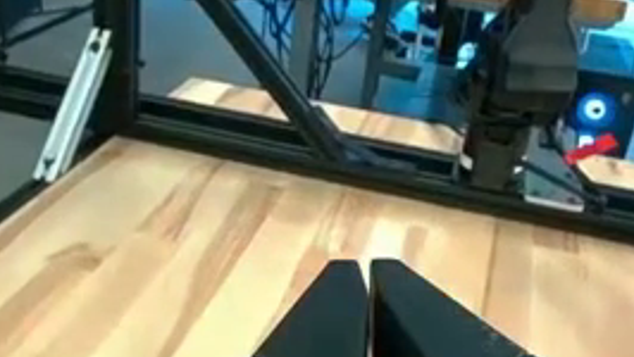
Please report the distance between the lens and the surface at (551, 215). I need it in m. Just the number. 0.683
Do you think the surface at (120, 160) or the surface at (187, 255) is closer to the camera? surface at (187, 255)
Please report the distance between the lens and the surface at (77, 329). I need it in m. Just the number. 0.497
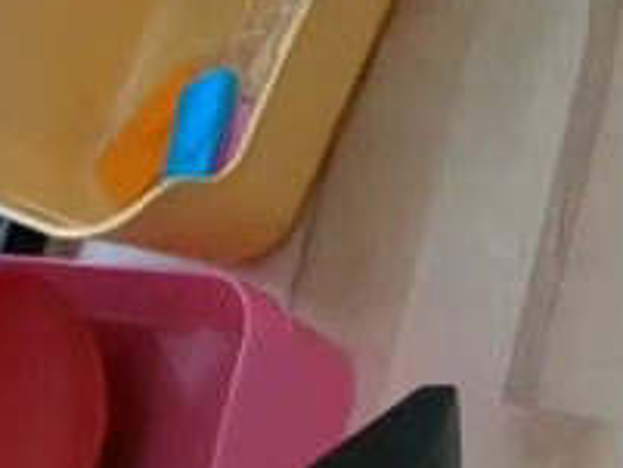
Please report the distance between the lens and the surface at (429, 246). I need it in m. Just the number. 0.349
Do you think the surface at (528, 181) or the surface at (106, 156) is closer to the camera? surface at (528, 181)
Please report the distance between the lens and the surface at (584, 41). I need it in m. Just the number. 0.337
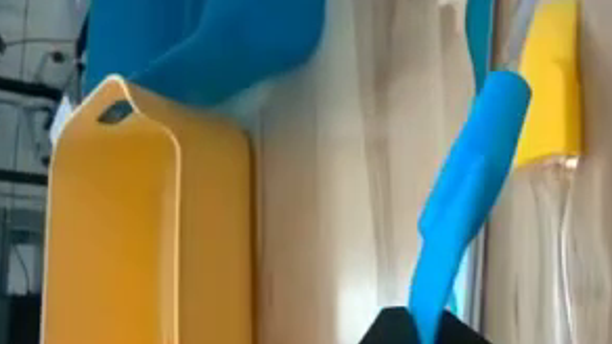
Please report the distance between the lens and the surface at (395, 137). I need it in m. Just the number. 0.295
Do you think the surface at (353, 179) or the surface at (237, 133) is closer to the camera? surface at (353, 179)
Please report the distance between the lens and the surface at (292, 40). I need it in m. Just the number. 0.346
